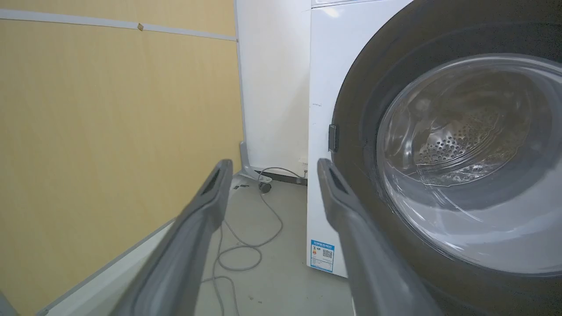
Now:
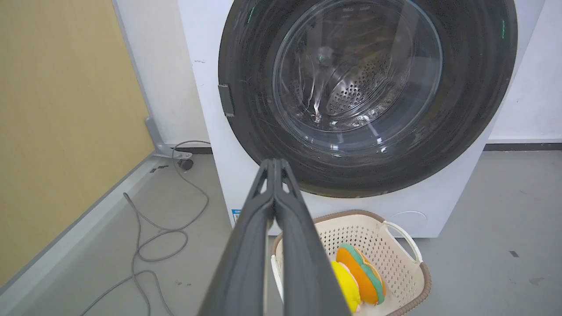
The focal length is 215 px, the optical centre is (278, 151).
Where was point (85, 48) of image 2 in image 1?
[212, 84]
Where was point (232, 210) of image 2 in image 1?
[312, 241]
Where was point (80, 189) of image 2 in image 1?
[185, 193]
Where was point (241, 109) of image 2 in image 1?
[344, 148]
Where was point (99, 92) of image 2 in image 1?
[214, 118]
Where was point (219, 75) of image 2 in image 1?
[333, 117]
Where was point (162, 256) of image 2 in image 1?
[238, 267]
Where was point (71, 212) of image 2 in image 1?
[175, 210]
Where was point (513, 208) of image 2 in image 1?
out of view
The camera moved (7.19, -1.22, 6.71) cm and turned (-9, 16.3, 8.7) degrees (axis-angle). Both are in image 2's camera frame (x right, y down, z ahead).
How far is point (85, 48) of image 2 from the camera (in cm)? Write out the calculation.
In image 1: (212, 84)
Lens distortion: too large to triangulate
Estimated depth ≈ 70.7 cm
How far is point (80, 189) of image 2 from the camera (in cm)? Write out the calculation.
In image 1: (185, 193)
Lens distortion: too large to triangulate
Estimated depth ≈ 72.0 cm
